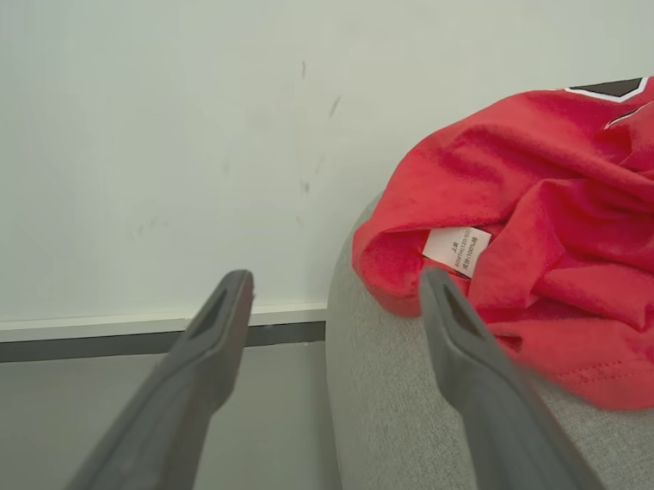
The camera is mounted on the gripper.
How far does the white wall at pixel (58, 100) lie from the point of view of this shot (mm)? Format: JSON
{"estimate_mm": 418}
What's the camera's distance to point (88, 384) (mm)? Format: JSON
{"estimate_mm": 543}
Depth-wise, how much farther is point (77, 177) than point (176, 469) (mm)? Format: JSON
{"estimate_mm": 392}
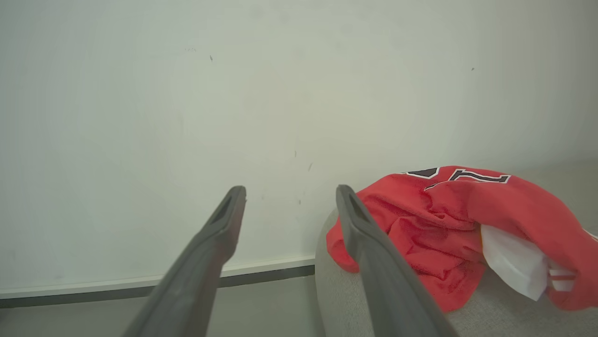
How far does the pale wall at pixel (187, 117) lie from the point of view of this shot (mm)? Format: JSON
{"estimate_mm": 457}
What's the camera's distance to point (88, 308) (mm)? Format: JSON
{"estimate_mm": 592}
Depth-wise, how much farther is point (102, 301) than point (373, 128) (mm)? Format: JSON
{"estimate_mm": 100}
